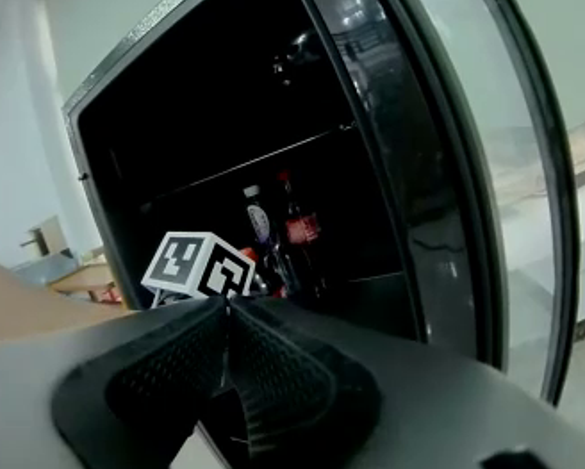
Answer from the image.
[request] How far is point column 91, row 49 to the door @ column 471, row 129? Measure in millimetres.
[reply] 1673
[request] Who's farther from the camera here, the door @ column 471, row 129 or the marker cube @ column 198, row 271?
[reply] marker cube
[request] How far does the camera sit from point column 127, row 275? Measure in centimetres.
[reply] 32
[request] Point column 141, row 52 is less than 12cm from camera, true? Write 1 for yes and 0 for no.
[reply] 0
